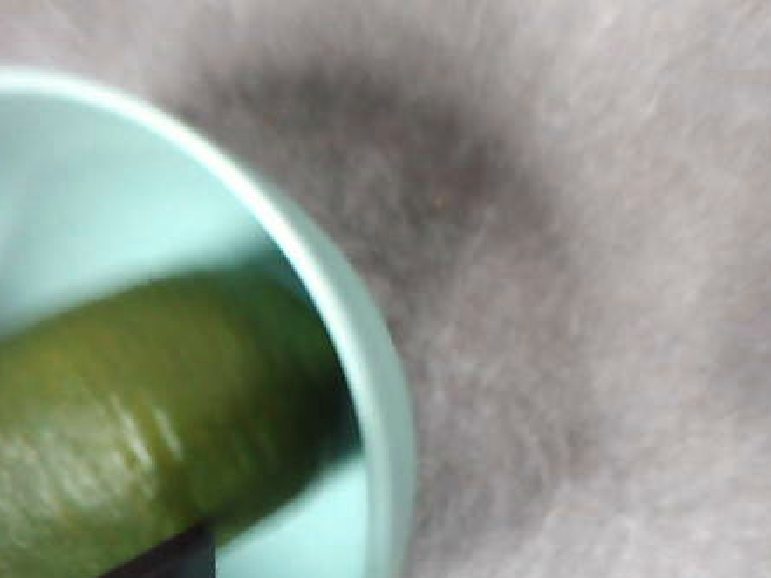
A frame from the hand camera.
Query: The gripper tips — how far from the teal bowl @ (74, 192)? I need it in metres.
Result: 0.093
